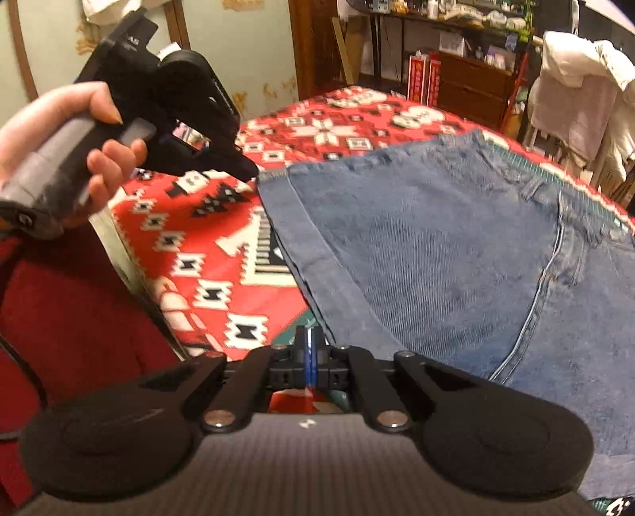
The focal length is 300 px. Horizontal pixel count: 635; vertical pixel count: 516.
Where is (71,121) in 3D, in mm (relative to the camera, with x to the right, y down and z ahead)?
(-149, -88, 126)

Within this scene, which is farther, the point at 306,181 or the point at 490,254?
the point at 306,181

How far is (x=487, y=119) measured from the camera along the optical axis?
1.379m

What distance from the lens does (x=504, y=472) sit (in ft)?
0.107

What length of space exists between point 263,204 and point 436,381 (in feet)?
0.779

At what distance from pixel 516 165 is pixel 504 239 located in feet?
0.690

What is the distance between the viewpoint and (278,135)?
15.76 inches

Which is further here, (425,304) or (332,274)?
(332,274)

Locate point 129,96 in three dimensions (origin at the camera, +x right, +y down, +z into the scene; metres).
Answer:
(-0.121, -0.112, 0.151)

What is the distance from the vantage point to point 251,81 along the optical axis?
1.377 meters

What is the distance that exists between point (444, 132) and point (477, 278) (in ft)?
1.006

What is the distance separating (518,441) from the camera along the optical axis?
0.128ft

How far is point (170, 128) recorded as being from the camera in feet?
0.635

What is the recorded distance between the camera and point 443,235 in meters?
0.230

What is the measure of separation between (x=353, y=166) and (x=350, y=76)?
2.416m

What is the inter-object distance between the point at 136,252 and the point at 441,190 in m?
0.310

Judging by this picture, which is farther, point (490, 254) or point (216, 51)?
point (216, 51)

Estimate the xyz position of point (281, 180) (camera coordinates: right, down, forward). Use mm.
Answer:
(-25, -82, 292)

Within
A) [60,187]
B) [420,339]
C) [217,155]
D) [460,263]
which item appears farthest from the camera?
[217,155]

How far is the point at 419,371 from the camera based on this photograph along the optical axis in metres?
0.073

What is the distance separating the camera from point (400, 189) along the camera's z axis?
0.913 feet

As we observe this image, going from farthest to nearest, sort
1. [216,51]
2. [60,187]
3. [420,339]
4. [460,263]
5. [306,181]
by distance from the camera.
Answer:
[216,51], [306,181], [460,263], [420,339], [60,187]

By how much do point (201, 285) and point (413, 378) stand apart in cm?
19.2
